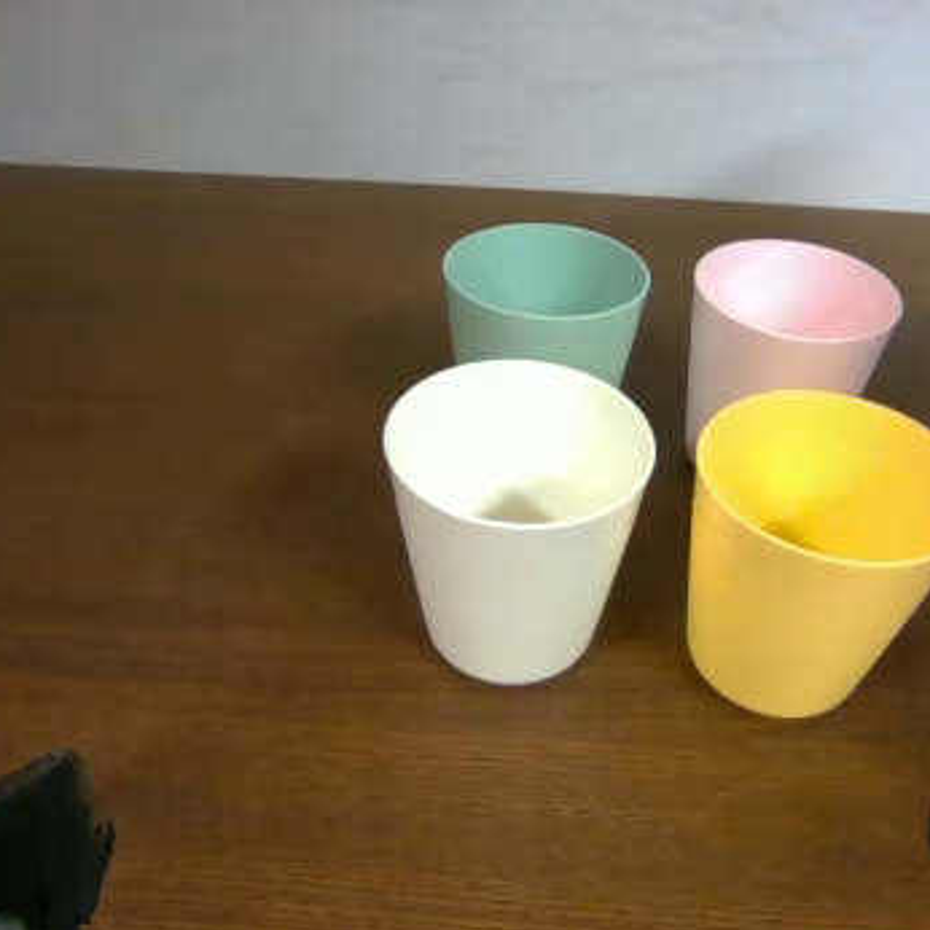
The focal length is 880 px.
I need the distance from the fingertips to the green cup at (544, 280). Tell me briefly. Something like 29.7 cm.
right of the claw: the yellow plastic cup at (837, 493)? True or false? True.
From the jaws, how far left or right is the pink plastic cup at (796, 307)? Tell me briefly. 11.1 cm right.
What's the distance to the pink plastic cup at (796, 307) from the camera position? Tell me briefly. 36.0 cm.
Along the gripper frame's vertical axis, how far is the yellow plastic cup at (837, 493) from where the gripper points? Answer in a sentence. Move 5.6 cm down.
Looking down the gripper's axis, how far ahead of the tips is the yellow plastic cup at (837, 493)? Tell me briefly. 18.6 cm forward.
